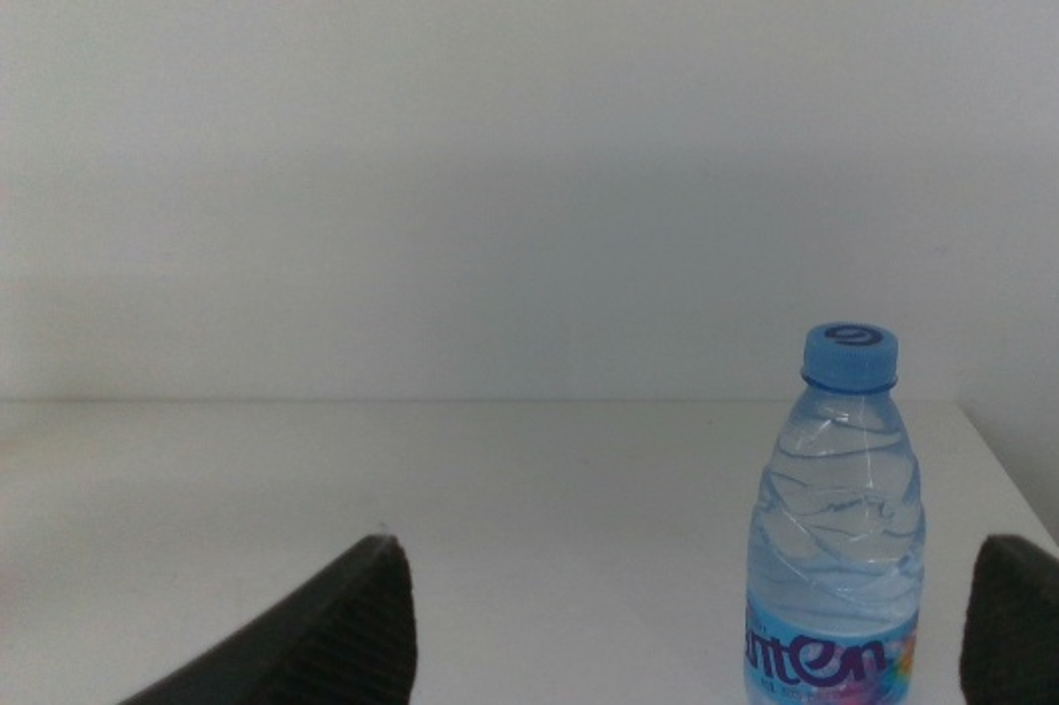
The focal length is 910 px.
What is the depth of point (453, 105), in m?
0.573
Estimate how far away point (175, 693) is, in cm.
7.8
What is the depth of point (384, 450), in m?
0.591
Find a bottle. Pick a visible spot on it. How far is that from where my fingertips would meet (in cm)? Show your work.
Where the fingertips would meet: pixel (686, 611), depth ≈ 11.9 cm
Bottle: pixel (836, 521), depth ≈ 30.6 cm
Ahead = object depth − fingertip depth = 30.6 − 11.9 = 18.7 cm
Right of the fingertips ≈ 6.2 cm
Down from the fingertips ≈ 2.0 cm
Total distance = √(ahead² + right² + down²) = √(18.7² + 6.2² + 2.0²) = 19.8 cm
